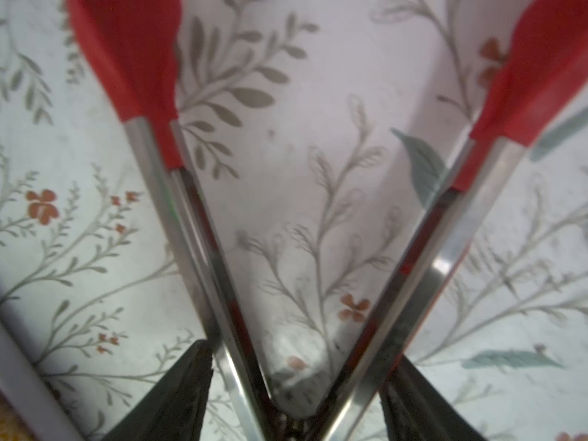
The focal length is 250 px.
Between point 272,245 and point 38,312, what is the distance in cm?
11.0

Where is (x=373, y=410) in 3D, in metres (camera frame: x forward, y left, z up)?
(0.105, -0.034, -0.075)

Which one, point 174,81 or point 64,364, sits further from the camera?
point 64,364

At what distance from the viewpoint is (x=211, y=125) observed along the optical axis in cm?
8.4

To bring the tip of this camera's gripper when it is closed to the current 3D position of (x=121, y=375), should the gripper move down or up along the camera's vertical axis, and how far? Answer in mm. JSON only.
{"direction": "down", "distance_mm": 18}

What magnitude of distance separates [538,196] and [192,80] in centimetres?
11.9

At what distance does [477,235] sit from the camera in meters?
0.084

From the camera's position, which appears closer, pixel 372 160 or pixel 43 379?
pixel 372 160

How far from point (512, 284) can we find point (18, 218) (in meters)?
0.190

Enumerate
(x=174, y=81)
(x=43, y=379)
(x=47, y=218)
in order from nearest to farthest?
1. (x=174, y=81)
2. (x=47, y=218)
3. (x=43, y=379)

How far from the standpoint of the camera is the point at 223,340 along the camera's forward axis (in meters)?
0.087

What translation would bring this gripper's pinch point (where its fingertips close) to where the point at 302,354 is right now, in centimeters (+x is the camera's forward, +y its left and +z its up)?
(0.7, -0.5, -0.3)

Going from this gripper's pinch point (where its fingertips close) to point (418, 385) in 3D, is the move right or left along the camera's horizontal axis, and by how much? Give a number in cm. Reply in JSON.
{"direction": "right", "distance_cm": 3.6}

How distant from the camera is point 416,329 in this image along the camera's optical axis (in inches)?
2.96

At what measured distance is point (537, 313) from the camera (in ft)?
0.291

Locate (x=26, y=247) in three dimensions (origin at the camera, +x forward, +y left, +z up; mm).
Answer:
(102, 111, -10)

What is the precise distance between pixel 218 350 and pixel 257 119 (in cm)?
7.6

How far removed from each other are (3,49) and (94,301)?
0.301ft

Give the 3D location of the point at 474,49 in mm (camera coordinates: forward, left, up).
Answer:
(72, -54, 47)

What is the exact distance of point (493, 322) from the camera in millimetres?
91

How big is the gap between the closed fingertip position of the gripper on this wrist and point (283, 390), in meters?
0.024

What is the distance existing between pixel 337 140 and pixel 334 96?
13 millimetres

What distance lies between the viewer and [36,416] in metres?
0.107

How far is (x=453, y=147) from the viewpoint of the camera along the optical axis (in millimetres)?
78

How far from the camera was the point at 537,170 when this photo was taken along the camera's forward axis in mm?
78

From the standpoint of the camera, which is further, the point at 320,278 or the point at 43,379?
the point at 43,379

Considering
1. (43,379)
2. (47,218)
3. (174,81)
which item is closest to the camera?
(174,81)
